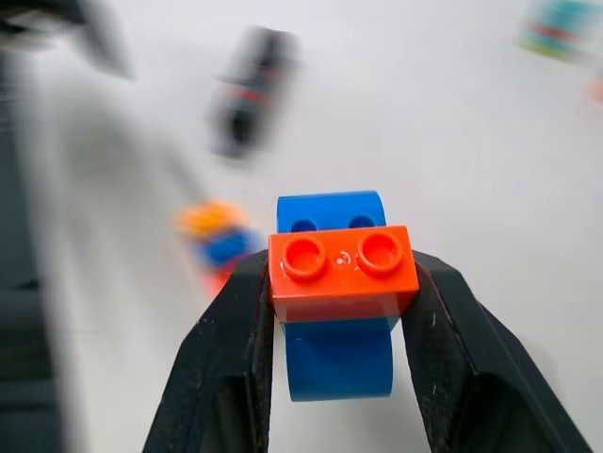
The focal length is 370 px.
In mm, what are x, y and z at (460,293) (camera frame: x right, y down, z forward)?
(31, 13, 71)

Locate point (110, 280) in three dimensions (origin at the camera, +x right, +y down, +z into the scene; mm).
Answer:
(-121, 36, 240)

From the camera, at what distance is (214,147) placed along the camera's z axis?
1.026 feet

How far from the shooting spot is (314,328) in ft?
0.289

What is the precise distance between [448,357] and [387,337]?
0.083ft

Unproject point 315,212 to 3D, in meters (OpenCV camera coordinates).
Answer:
(0.005, -0.003, 0.094)

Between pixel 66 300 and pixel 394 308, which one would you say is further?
pixel 66 300

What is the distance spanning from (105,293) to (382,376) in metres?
0.204

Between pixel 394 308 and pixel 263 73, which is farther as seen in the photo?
pixel 263 73

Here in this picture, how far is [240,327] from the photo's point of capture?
0.213 ft

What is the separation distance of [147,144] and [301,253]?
0.917ft

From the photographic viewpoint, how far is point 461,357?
6.0 centimetres

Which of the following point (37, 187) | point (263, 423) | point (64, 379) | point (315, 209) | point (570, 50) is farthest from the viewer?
point (570, 50)

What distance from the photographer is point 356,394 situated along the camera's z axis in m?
0.090

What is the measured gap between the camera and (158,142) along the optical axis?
31.7 centimetres

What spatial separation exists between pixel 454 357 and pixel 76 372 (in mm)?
218

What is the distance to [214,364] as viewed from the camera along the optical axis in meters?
0.060

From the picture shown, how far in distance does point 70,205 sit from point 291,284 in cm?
26.4

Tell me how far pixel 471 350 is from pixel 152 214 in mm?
254

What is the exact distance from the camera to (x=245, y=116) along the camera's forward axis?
0.316m

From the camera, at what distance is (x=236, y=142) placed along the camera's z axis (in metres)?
0.317

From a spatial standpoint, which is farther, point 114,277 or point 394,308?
point 114,277

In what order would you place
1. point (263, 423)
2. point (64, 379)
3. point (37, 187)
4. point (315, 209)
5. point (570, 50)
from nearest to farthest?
point (263, 423)
point (315, 209)
point (64, 379)
point (37, 187)
point (570, 50)
